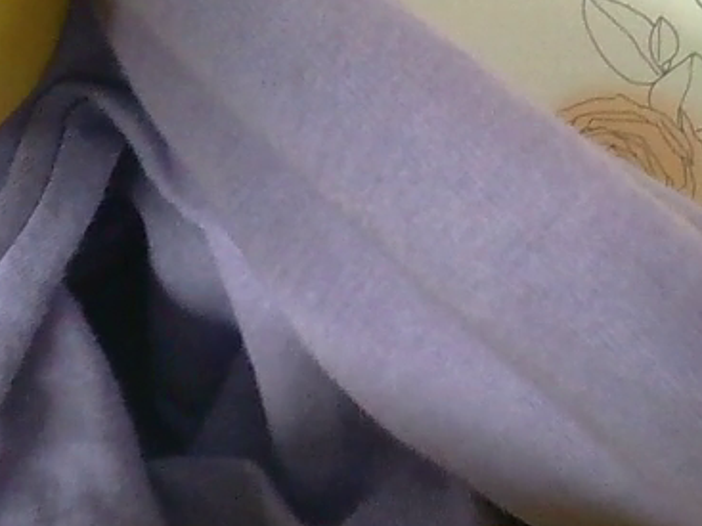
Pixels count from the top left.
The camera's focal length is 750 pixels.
Prompt: Tell me which of the spot at (496,178) and the spot at (620,29) is more distant from the lens. Answer in a sentence.
Response: Of the spot at (496,178) and the spot at (620,29), the camera is farther from the spot at (620,29).

Prompt: What's the z-distance of the spot at (542,25) from the camera, in cm? Answer in a sentence.
Response: The camera depth at the spot at (542,25) is 17.0 centimeters.

Prompt: When you look at this photo, can you tell me which of the two, the spot at (448,131) or the spot at (284,486), is positioned farther away from the camera that took it? Answer in a sentence.
Response: Between the spot at (448,131) and the spot at (284,486), the greater distance from the camera belongs to the spot at (284,486).

Prompt: Can you tell how far the spot at (37,494) is from the camera, in cm? Answer in a sentence.
Response: The camera sees the spot at (37,494) at a depth of 8.9 centimeters.

Prompt: What's the depth of the spot at (393,406) in this frame, in cm? Answer in a sentence.
Response: The spot at (393,406) is at a depth of 8.3 centimeters.

Prompt: Between the spot at (393,406) and the spot at (496,178), what's the distance, in cm? Answer in a sentence.
Response: The estimated distance from the spot at (496,178) to the spot at (393,406) is 2.9 centimeters.

